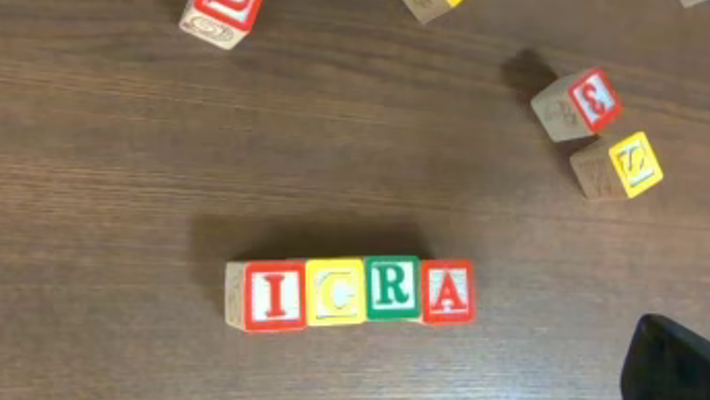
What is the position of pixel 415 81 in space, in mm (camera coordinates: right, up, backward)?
(33, 68, -387)

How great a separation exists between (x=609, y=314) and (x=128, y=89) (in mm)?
310

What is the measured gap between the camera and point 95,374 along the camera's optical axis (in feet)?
0.976

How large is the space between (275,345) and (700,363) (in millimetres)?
267

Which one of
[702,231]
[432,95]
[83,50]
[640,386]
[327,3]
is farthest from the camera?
[702,231]

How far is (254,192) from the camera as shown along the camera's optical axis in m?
0.338

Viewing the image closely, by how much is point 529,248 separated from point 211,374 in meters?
0.198

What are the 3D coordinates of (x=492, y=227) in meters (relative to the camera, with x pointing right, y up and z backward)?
(0.076, -0.015, -0.401)

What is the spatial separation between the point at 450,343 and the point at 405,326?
29 mm

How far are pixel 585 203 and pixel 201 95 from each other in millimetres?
245

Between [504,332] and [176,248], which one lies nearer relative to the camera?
[176,248]

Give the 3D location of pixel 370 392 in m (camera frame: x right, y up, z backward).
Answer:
(0.006, -0.098, -0.359)

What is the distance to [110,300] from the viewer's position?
30.2 cm

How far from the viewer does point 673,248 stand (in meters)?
0.462

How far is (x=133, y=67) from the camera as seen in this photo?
0.314m

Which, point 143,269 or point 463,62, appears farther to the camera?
point 463,62

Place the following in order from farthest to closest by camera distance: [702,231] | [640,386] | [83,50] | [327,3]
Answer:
[702,231], [327,3], [83,50], [640,386]

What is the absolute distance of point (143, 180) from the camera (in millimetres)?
313

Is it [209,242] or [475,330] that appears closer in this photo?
[209,242]

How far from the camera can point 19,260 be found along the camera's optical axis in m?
0.285

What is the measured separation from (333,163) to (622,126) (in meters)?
0.205

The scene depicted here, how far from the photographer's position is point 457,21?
403 mm

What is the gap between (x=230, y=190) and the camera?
0.332 metres
